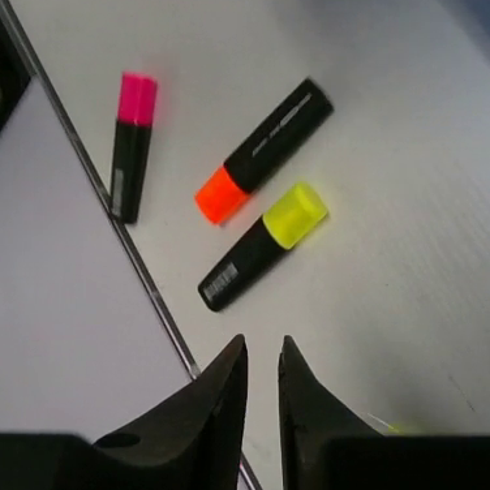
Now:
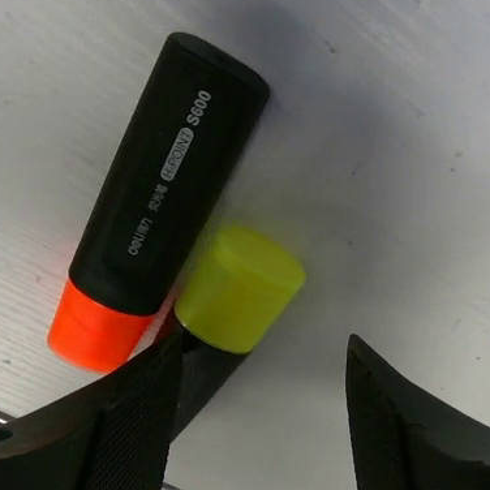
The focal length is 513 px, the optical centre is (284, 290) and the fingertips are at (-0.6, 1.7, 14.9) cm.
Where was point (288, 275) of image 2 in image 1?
[317, 209]
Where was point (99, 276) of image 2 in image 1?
[236, 163]
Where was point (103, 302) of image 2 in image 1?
[230, 177]
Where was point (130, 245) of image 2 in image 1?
[254, 150]
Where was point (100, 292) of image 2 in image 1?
[232, 171]
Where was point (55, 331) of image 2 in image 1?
[201, 191]
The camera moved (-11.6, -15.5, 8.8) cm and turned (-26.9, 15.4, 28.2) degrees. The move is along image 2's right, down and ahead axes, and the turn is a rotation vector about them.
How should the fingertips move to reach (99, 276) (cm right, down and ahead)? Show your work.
Match in image 1: (236, 163)
Lens distortion: small
Without the rotation = (236, 163) rotated by (26.9, -15.4, -28.2) degrees = (-92, -71)
Disparity in y = -71 − 276 = -347 px
Pixels from centre = -71 − 290 = -361 px
Depth = (focal length × move down − pixels from centre × move ahead) ÷ disparity = (513 × (-15.5) − (-361) × 8.8) ÷ (-347) = (-7951.5 − (-3176.8)) ÷ (-347) = -4774.7 ÷ (-347) = 13.8 cm
Right of the camera = (x − centre x) × depth ÷ focal length = (99 − 284) × 13.8 ÷ 513 = -5.0 cm
Down from the camera = (y − centre y) × depth ÷ focal length = (276 − 290) × 13.8 ÷ 513 = -0.4 cm
Offset = (right, down, depth) − fingertips = (-5.0, -0.4, 13.8) − (-0.6, 1.7, 14.9) = (-4.4, -2.1, -1.1) cm
If I closed now, would that point be between the fingertips? no
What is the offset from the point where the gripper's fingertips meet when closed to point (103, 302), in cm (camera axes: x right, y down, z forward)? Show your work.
Match in image 1: (230, 177)
Lens distortion: small
Without the rotation = (230, 177) rotated by (26.9, -15.4, -28.2) degrees = (-85, -46)
Disparity in y = -46 − 302 = -348 px
Pixels from centre = -46 − 290 = -336 px
Depth = (focal length × move down − pixels from centre × move ahead) ÷ disparity = (513 × (-15.5) − (-336) × 8.8) ÷ (-348) = (-7951.5 − (-2956.8)) ÷ (-348) = -4994.7 ÷ (-348) = 14.4 cm
Right of the camera = (x − centre x) × depth ÷ focal length = (103 − 284) × 14.4 ÷ 513 = -5.1 cm
Down from the camera = (y − centre y) × depth ÷ focal length = (302 − 290) × 14.4 ÷ 513 = 0.3 cm
Offset = (right, down, depth) − fingertips = (-5.1, 0.3, 14.4) − (-0.6, 1.7, 14.9) = (-4.5, -1.4, -0.5) cm
If I closed now, would that point be between the fingertips? maybe
